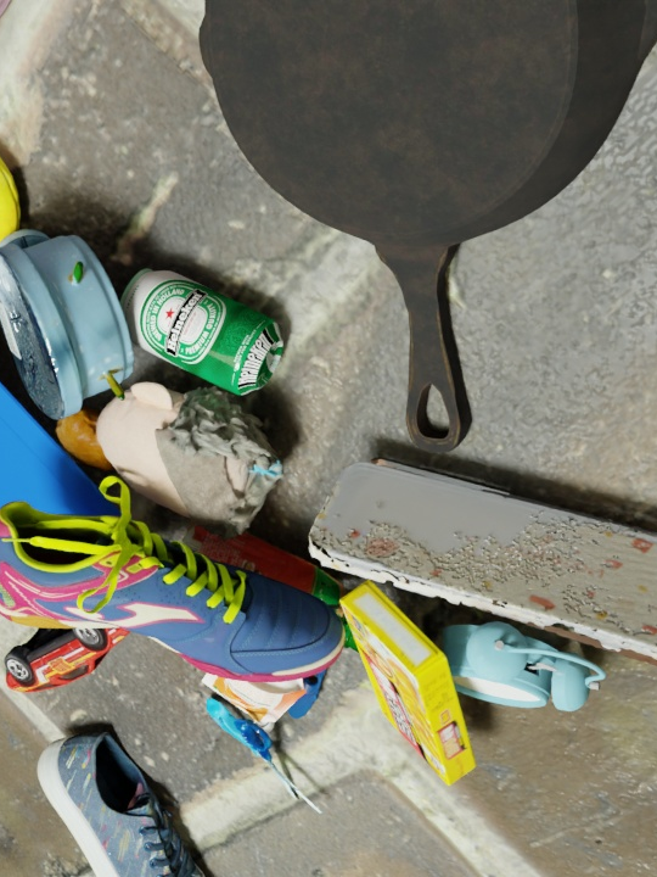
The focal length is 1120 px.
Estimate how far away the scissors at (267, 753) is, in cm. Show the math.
Opposite edges: (205, 703), (320, 810)
Real span across the line of sight ≈ 12.6 cm
Apparent span = √((320 - 205)² + (810 - 703)²) = 157 px
Distance = focal length · real span / apparent span = 1120 · 12.6 / 157 = 89.9 cm
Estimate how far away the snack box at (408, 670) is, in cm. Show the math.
Opposite edges: (368, 581), (451, 784)
Real span across the line of sight ≈ 14.2 cm
Apparent span = √((451 - 368)² + (784 - 581)²) = 219 px
Distance = focal length · real span / apparent span = 1120 · 14.2 / 219 = 72.6 cm
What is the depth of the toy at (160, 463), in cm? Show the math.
Opposite edges: (60, 419), (247, 529)
Real span across the line of sight ≈ 14.8 cm
Apparent span = √((247 - 60)² + (529 - 419)²) = 217 px
Distance = focal length · real span / apparent span = 1120 · 14.8 / 217 = 76.4 cm
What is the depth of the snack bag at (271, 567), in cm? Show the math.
Opposite edges: (187, 530), (342, 592)
Real span across the line of sight ≈ 11.7 cm
Apparent span = √((342 - 187)² + (592 - 530)²) = 167 px
Distance = focal length · real span / apparent span = 1120 · 11.7 / 167 = 78.5 cm
